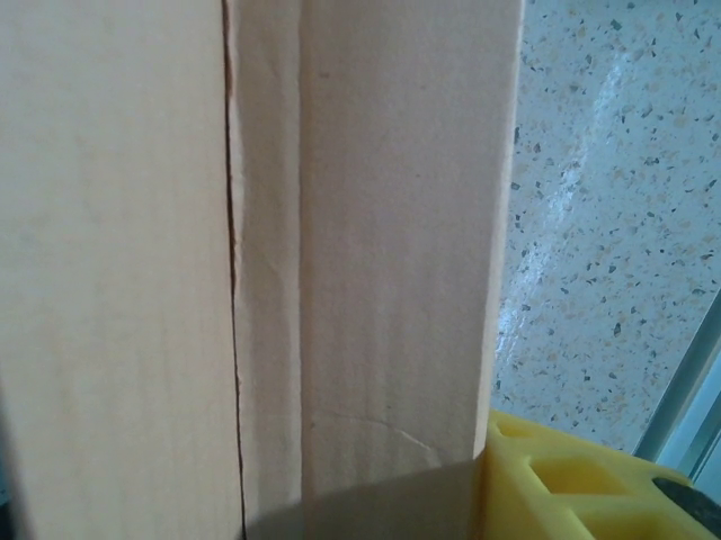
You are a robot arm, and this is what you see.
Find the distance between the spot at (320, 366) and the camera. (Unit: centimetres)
around 6.5 centimetres
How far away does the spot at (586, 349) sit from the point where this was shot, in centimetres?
around 17.3 centimetres
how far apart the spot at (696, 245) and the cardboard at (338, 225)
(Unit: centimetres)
around 16.6 centimetres
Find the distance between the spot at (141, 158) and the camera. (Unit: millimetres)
around 49 millimetres
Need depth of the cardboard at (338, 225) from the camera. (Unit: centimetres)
around 6.1 centimetres
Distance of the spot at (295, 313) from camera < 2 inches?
no
